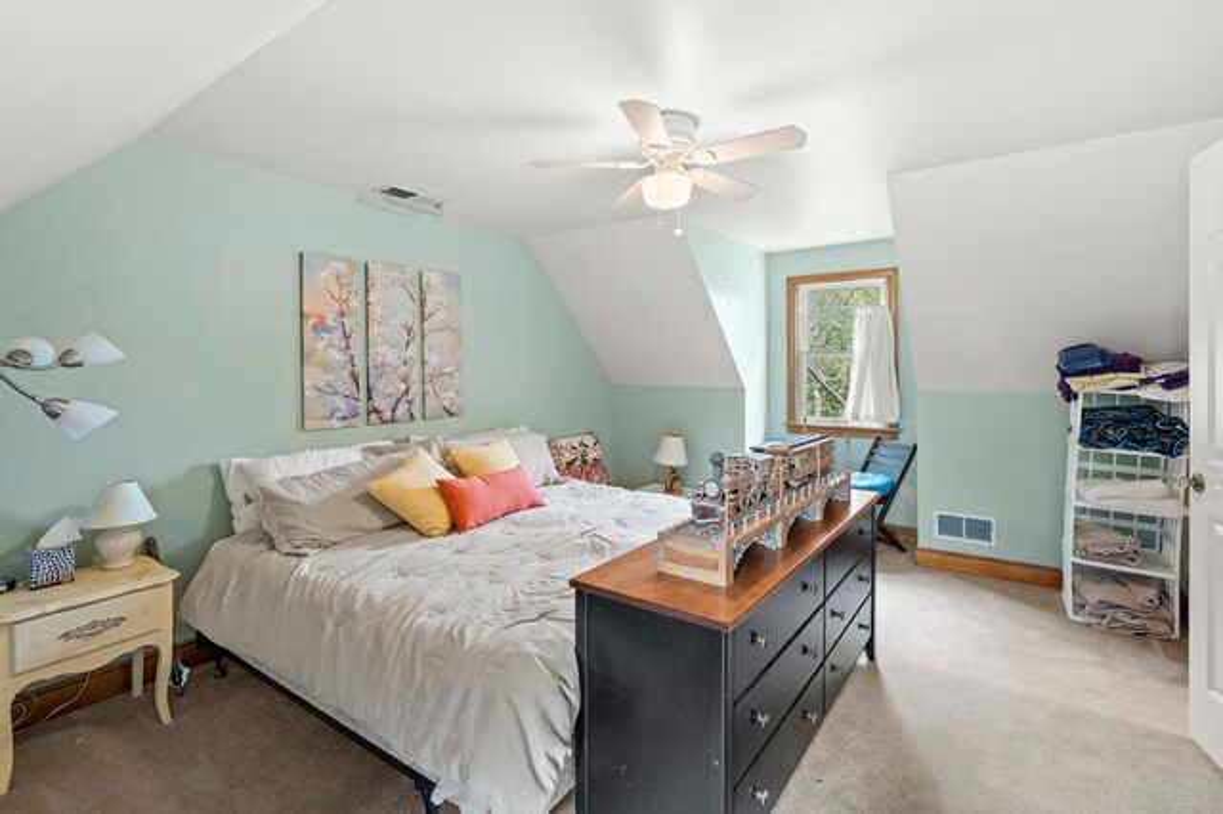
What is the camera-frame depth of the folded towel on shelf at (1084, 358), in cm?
313.5
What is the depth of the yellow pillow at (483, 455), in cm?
325.6
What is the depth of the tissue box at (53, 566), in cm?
214.8
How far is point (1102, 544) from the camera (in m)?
3.086
